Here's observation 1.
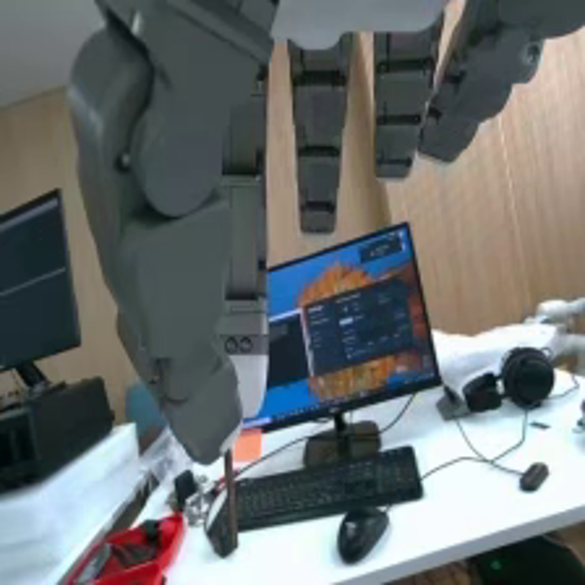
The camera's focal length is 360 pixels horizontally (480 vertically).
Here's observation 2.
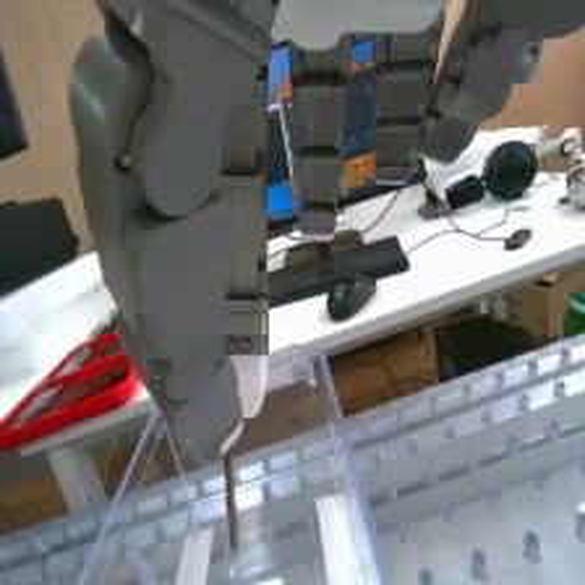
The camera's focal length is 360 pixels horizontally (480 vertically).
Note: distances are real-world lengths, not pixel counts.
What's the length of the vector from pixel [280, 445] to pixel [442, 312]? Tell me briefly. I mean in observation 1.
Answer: ~1.807 m
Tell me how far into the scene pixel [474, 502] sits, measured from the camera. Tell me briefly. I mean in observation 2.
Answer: Roughly 0.187 m.
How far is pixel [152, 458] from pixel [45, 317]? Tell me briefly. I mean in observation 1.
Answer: Estimated: 0.402 m.
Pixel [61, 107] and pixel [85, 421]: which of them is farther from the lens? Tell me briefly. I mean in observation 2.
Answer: Pixel [61, 107] is further away.
